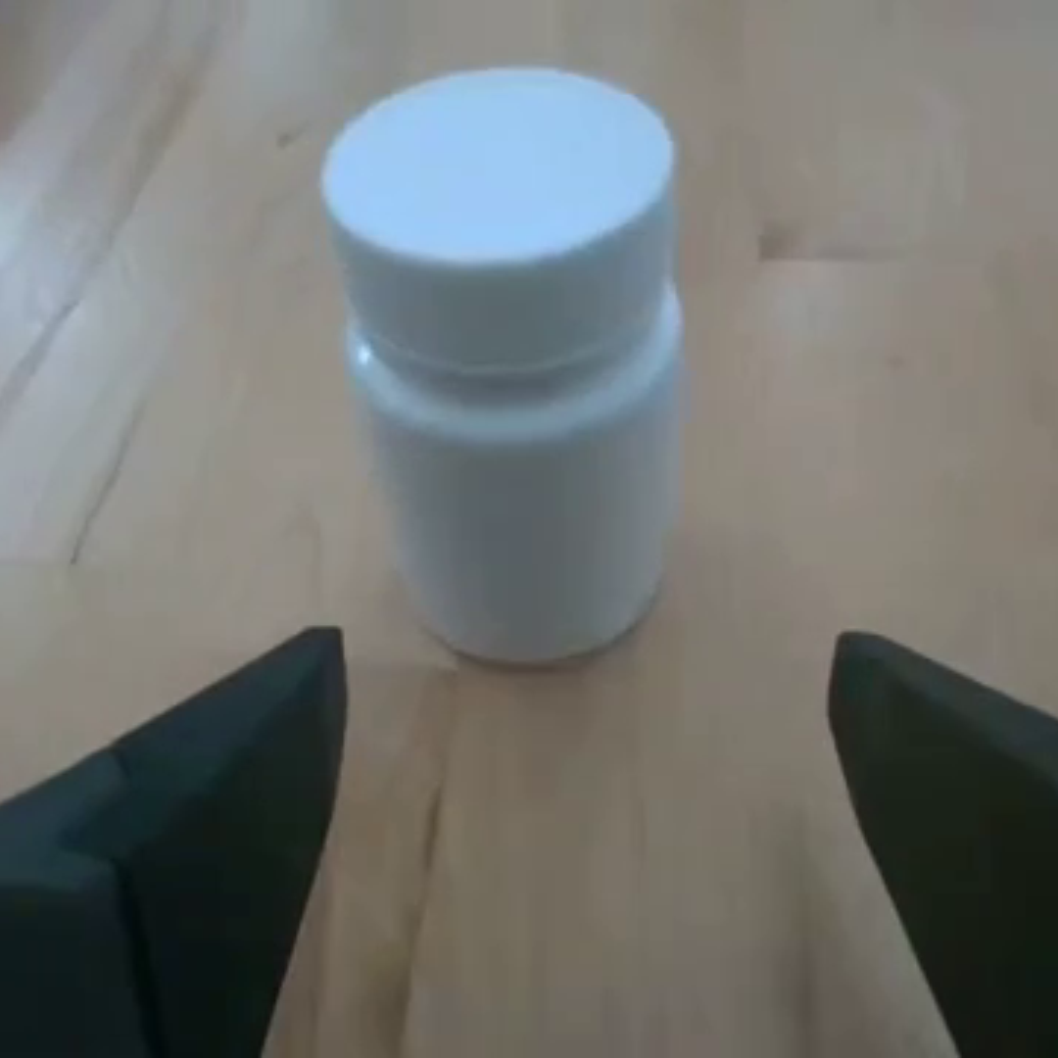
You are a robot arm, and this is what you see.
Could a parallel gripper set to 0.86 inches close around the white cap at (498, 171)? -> No
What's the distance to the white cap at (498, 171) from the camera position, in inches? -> Approx. 3.8 inches
